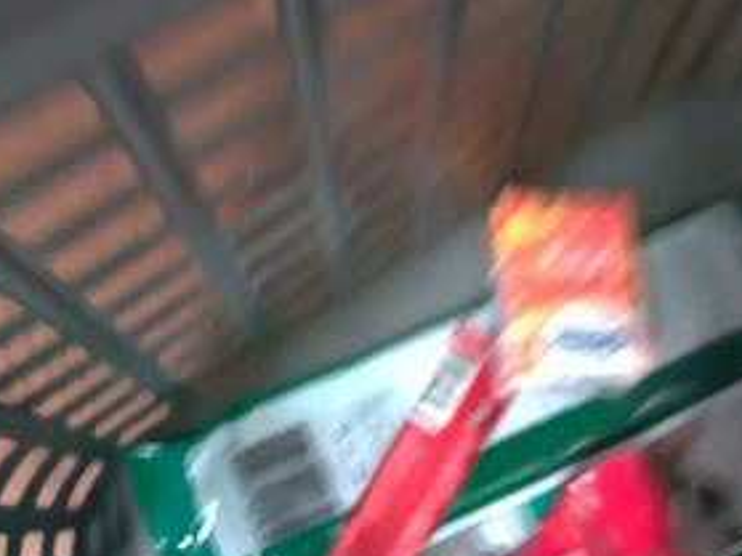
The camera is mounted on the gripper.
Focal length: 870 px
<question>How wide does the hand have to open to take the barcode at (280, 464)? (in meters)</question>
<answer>~0.030 meters</answer>
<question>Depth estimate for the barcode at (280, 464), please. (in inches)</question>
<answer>~12.8 inches</answer>
